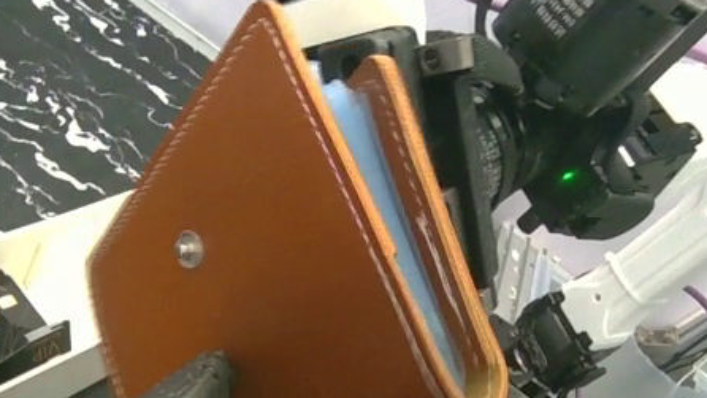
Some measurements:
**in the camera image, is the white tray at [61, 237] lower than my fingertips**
no

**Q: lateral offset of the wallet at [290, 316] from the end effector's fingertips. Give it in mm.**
left: 8

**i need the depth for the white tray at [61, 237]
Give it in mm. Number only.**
507

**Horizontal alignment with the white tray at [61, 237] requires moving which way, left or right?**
left

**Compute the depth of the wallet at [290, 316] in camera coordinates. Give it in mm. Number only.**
129

